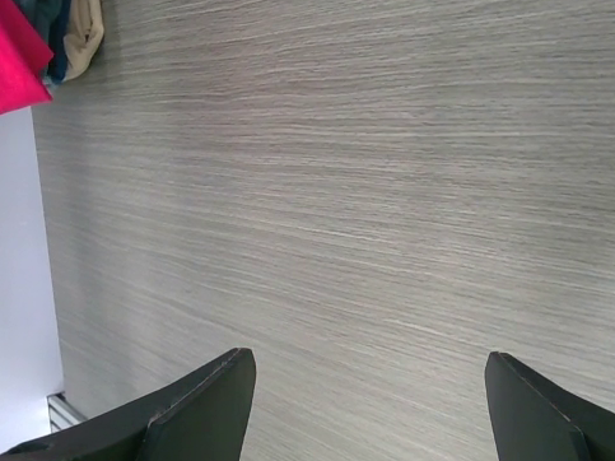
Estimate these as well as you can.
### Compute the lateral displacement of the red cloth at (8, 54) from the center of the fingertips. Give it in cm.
left by 29.8 centimeters

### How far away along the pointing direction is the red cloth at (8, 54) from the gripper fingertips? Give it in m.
0.327 meters

